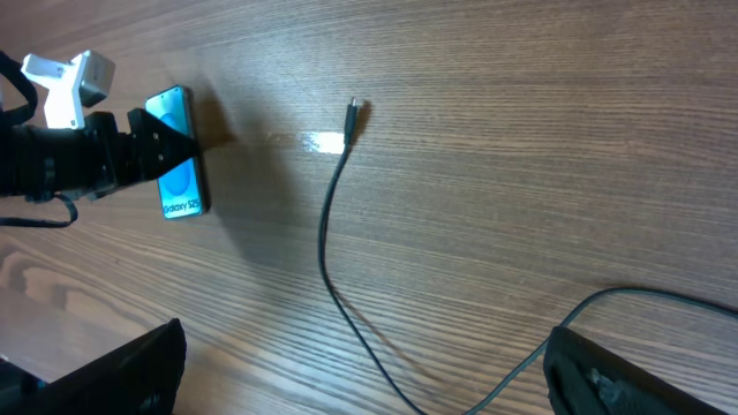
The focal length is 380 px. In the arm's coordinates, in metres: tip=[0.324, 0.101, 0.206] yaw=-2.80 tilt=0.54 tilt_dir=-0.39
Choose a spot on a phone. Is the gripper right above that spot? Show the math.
Phone: at (167, 105)
Spot straight below the gripper: (478, 231)
Offset right in the image ≈ -0.339 m
Offset up in the image ≈ 0.122 m
Image right, in the arm's axes = (cos(yaw), sin(yaw)) = (cos(-2.80), sin(-2.80)) = (-0.942, -0.335)
Image up, in the arm's axes = (-sin(yaw), cos(yaw)) = (0.335, -0.942)
Move = offset right × image right + offset up × image up = -0.339 × (-0.942, -0.335) + 0.122 × (0.335, -0.942) = (0.360, -0.001) m
Goal = tip + move = (0.324, 0.101) + (0.360, -0.001) = (0.684, 0.100) m
Length of the move = √(0.360² + (-0.001)²) = 0.360 m
Lined up (within 0.02 m)? 0.360 ≥ 0.02, so no
